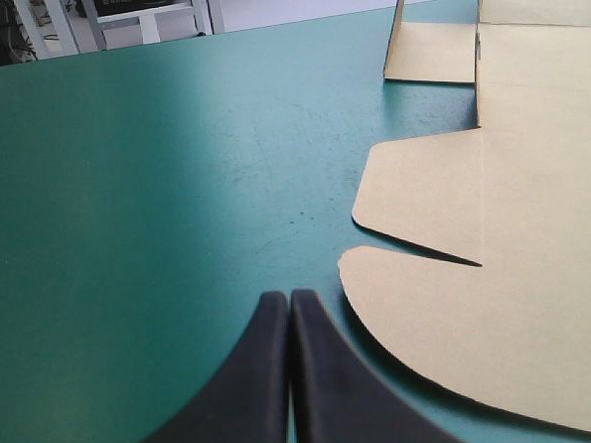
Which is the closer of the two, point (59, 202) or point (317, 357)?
point (317, 357)

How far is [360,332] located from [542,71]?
0.42m

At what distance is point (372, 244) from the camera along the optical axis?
380mm

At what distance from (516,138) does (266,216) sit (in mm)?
252

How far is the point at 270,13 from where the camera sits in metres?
2.50

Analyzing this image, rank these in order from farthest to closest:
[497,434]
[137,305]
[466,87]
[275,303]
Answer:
1. [466,87]
2. [137,305]
3. [497,434]
4. [275,303]

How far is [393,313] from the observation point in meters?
0.33

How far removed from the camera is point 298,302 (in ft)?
0.36

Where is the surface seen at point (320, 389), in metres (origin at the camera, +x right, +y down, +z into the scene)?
(0.004, 0.026, 0.077)

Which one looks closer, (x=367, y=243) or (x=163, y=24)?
(x=367, y=243)

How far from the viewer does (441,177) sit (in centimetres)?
43.5

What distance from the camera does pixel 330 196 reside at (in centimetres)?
42.7

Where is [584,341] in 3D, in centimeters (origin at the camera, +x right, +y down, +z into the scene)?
(17.5, 7.2, 30.8)

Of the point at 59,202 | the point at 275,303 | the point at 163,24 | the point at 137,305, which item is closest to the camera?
the point at 275,303

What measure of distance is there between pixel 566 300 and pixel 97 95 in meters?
0.54

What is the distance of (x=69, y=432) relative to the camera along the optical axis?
11.27 inches

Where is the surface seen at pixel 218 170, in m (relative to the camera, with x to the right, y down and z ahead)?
(-0.074, -0.049, 0.467)

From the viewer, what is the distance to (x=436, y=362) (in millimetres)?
303

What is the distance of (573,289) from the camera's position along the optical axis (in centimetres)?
33.7

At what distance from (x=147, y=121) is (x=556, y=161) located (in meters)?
0.41

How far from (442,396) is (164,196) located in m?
0.28

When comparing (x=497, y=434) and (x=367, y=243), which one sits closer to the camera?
(x=497, y=434)

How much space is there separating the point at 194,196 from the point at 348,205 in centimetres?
13.8
